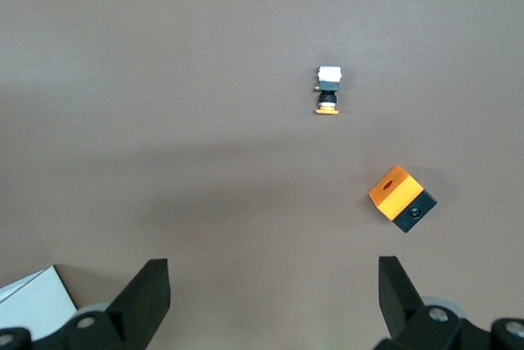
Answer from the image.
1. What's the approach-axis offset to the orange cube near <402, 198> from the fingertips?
roughly 37.8 centimetres
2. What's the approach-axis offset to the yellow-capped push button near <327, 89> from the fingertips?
roughly 42.3 centimetres
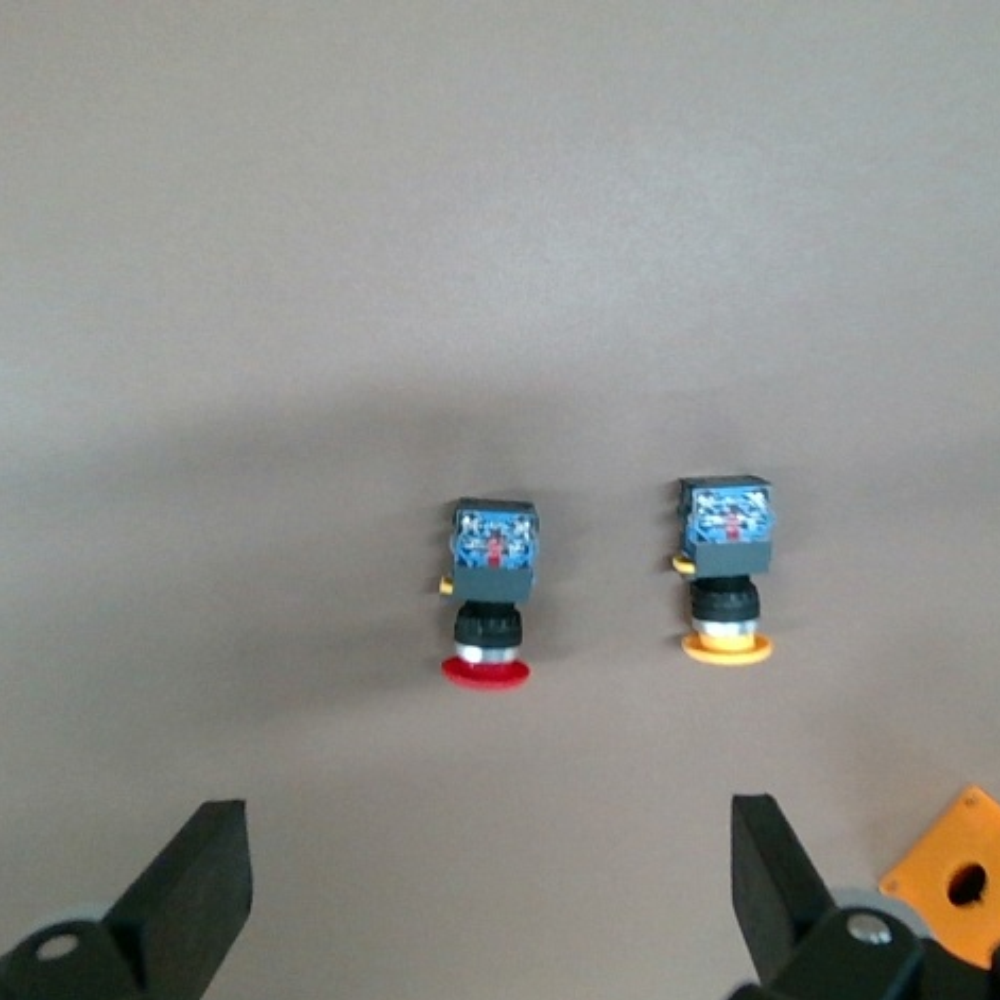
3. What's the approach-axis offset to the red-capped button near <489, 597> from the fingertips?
roughly 17.7 centimetres
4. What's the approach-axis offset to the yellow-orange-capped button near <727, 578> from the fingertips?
roughly 18.3 centimetres
